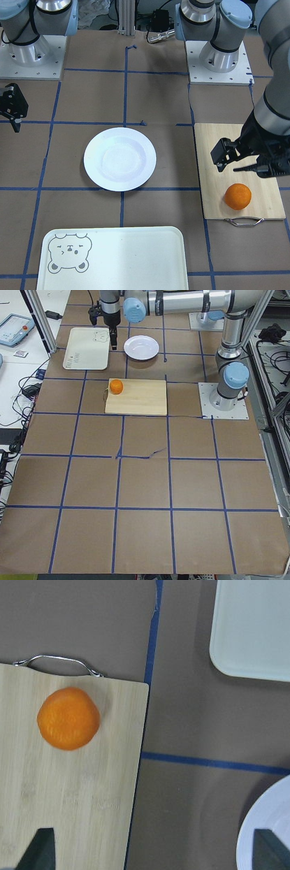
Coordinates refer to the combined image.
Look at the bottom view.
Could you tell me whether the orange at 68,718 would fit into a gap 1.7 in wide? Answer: no
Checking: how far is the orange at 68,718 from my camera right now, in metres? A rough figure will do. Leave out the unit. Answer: 0.36
